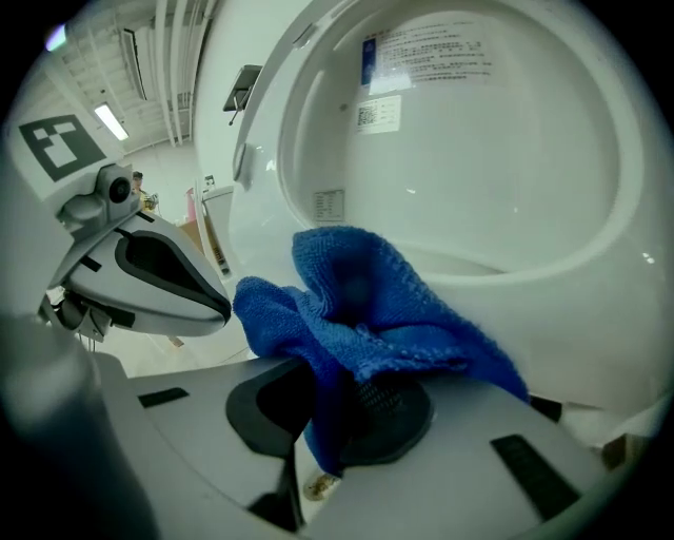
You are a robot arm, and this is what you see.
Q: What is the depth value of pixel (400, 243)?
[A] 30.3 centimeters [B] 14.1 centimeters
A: B
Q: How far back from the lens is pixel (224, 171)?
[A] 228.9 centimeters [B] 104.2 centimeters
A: B
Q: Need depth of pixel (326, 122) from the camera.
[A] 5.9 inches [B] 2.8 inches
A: A
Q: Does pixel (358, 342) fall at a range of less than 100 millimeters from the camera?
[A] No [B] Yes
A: B
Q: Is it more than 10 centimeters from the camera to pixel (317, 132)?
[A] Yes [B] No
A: A
